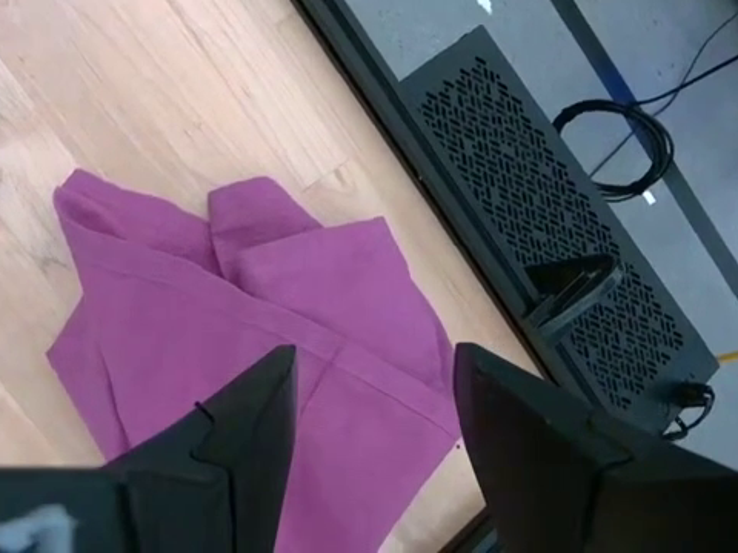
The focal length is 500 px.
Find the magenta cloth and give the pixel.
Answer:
(248, 338)

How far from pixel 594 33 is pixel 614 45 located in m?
0.071

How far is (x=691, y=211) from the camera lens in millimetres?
1516

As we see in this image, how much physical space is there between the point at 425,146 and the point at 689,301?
147.8 cm

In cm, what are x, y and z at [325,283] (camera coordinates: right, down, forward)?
(-2.3, 0.4, 25.7)

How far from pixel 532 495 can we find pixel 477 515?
26.2cm

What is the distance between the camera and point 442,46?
1.296 meters

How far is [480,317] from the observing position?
0.319 metres

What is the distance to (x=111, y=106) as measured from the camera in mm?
261

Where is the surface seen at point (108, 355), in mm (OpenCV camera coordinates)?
(-120, 37, 218)

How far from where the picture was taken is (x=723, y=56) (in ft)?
5.279

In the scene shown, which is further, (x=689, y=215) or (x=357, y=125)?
(x=689, y=215)

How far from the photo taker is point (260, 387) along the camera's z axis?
0.263ft

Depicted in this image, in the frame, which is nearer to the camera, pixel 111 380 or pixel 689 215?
pixel 111 380

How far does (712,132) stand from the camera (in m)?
1.570

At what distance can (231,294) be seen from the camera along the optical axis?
23.6cm

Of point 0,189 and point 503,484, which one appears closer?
point 503,484

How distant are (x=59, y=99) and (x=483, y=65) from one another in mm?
552
